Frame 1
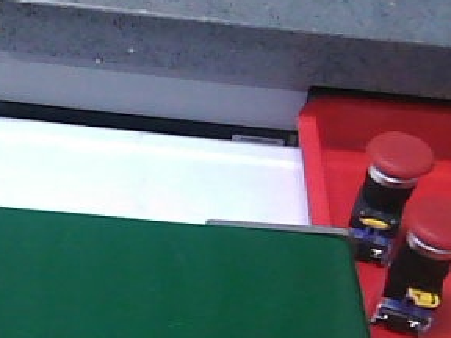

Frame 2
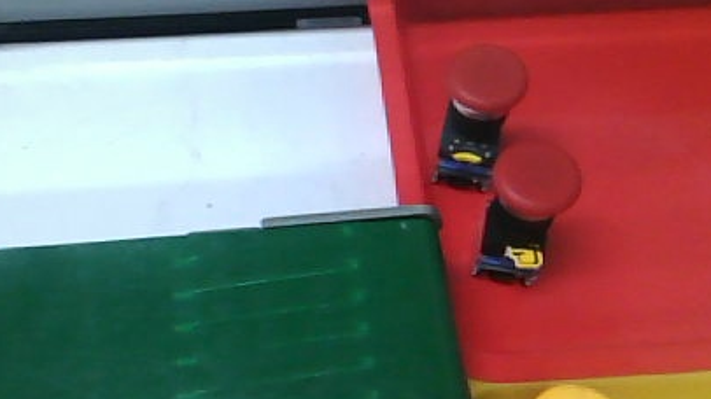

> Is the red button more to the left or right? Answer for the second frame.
Right.
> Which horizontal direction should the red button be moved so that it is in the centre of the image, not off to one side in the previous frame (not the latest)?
Left.
